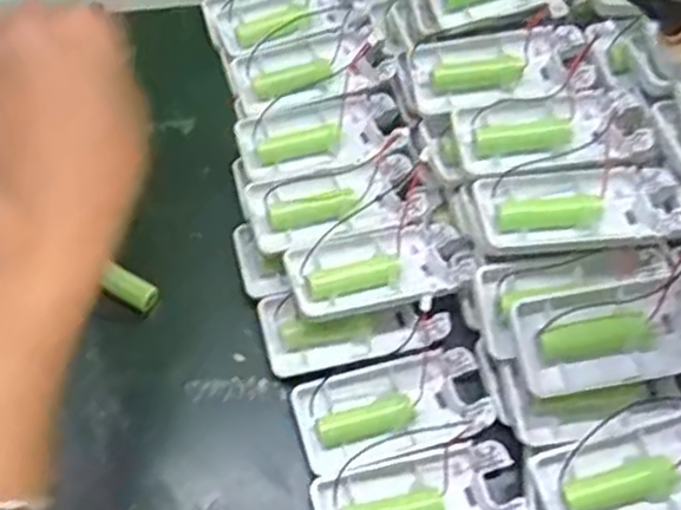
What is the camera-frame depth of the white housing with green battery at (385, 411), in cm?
39.5
